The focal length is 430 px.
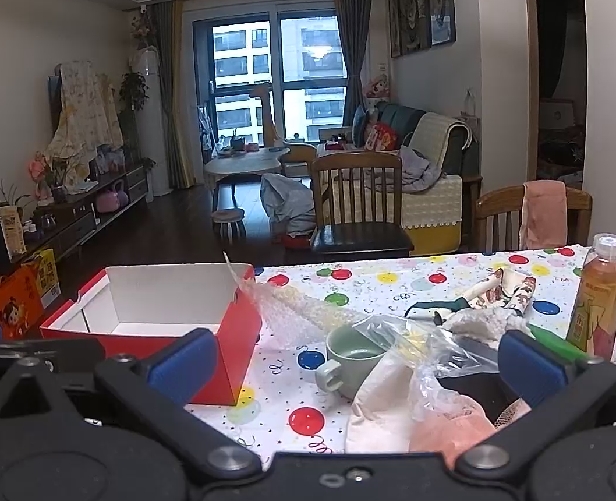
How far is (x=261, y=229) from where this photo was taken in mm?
3484

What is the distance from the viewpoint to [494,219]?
125.5 cm

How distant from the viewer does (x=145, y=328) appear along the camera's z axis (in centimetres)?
70.4

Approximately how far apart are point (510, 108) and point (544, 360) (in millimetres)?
2382

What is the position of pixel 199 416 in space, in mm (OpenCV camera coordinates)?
(-137, 203, 497)

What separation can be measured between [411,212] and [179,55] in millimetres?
3819

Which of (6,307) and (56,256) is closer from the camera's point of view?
(6,307)

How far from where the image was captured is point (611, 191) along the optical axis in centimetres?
108.1

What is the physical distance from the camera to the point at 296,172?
4.750 meters

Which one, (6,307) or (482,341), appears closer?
(482,341)

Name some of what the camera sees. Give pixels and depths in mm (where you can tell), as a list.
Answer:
- clear plastic bag [422,359]
- pink cloth [451,423]: 341 mm
- dark cloth [471,388]

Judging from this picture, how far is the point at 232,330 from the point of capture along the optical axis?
539 mm

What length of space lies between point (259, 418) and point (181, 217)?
12.250ft

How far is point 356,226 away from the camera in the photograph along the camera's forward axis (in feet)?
6.740

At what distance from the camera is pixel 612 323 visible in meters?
0.436

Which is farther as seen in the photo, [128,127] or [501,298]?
[128,127]

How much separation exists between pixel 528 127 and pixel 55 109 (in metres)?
3.557

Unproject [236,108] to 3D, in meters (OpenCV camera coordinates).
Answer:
(-0.908, -1.730, 5.123)
